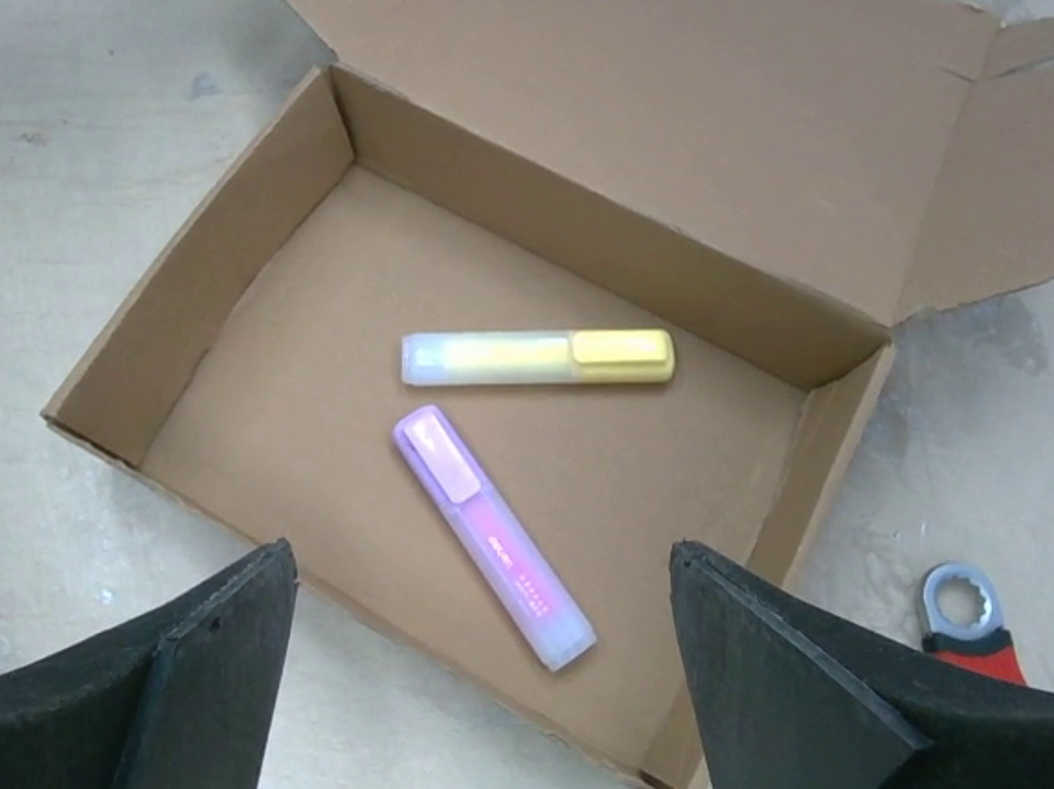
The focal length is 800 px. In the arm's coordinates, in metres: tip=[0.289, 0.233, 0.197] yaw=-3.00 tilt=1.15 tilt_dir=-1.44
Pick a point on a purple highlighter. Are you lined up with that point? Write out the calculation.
Purple highlighter: at (540, 606)
Going straight down, the gripper lands at: (473, 610)
Gap right in the image ≈ 0.026 m
Gap up in the image ≈ 0.000 m
Image right, in the arm's axes = (cos(yaw), sin(yaw)) = (cos(-3.00), sin(-3.00)) = (-0.990, -0.141)
Image up, in the arm's axes = (-sin(yaw), cos(yaw)) = (0.141, -0.990)
Move = gap right * image right + gap up * image up = 0.026 * (-0.990, -0.141) + 0.000 * (0.141, -0.990) = (-0.026, -0.004) m
Target = tip + move = (0.289, 0.233) + (-0.026, -0.004) = (0.263, 0.229) m
Length of the move = sqrt((-0.026)^2 + (-0.004)^2) = 0.026 m
Lined up (within 0.02 m)? 0.026 >= 0.02, so no
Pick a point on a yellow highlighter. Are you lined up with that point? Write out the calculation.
Yellow highlighter: at (487, 356)
Going straight down, the gripper lands at: (473, 610)
Gap right in the image ≈ 0.006 m
Gap up in the image ≈ 0.104 m
Image right, in the arm's axes = (cos(yaw), sin(yaw)) = (cos(-3.00), sin(-3.00)) = (-0.990, -0.141)
Image up, in the arm's axes = (-sin(yaw), cos(yaw)) = (0.141, -0.990)
Move = gap right * image right + gap up * image up = 0.006 * (-0.990, -0.141) + 0.104 * (0.141, -0.990) = (0.009, -0.104) m
Target = tip + move = (0.289, 0.233) + (0.009, -0.104) = (0.298, 0.129) m
Length of the move = sqrt(0.009^2 + (-0.104)^2) = 0.104 m
Lined up (within 0.02 m)? 0.104 >= 0.02, so no
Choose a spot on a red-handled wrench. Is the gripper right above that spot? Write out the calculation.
Red-handled wrench: at (974, 646)
Going straight down, the gripper lands at: (473, 610)
Gap right in the image ≈ 0.197 m
Gap up in the image ≈ -0.016 m
Image right, in the arm's axes = (cos(yaw), sin(yaw)) = (cos(-3.00), sin(-3.00)) = (-0.990, -0.141)
Image up, in the arm's axes = (-sin(yaw), cos(yaw)) = (0.141, -0.990)
Move = gap right * image right + gap up * image up = 0.197 * (-0.990, -0.141) + (-0.016) * (0.141, -0.990) = (-0.197, -0.012) m
Target = tip + move = (0.289, 0.233) + (-0.197, -0.012) = (0.092, 0.221) m
Length of the move = sqrt((-0.197)^2 + (-0.012)^2) = 0.197 m
Lined up (within 0.02 m)? 0.197 >= 0.02, so no
